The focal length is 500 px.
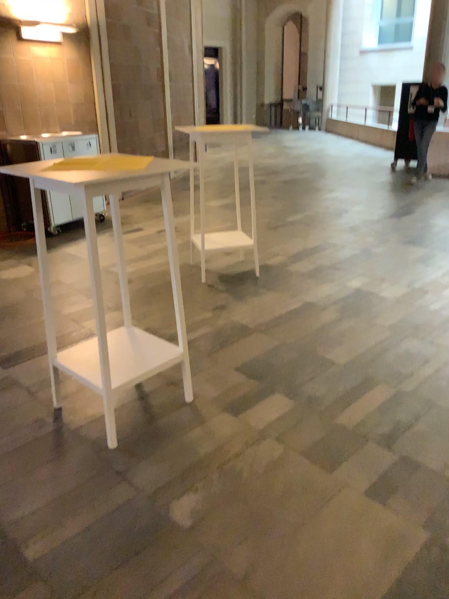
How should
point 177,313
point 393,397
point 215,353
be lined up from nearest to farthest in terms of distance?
point 177,313 → point 393,397 → point 215,353

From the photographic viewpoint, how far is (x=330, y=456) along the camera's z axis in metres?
2.15

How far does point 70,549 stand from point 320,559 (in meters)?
0.86

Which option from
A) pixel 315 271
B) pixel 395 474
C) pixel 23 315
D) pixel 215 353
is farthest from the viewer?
pixel 315 271

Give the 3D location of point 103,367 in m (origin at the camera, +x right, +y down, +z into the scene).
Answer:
(-0.52, 0.30, 2.12)

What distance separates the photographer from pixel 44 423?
2381 mm

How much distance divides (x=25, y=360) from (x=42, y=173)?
1.35 meters

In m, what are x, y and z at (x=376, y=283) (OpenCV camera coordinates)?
(1.22, -0.12, 4.02)

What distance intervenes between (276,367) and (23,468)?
1.39 m

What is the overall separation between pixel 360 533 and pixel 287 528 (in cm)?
26

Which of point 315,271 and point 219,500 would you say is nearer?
point 219,500

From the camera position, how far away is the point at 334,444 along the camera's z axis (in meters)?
2.21

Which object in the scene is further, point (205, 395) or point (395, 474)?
point (205, 395)

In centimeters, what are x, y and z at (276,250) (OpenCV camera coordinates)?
(49, -46, 481)

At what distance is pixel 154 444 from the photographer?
224 centimetres

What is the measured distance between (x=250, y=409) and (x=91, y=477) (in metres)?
0.82

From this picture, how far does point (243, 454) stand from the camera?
7.12 ft

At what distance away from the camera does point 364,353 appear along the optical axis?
9.69 feet

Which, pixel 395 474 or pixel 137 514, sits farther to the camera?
pixel 395 474

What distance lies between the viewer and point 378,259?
4562mm

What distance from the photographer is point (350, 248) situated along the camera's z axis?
4.88 metres

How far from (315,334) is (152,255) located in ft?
7.14

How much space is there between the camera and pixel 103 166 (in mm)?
2029
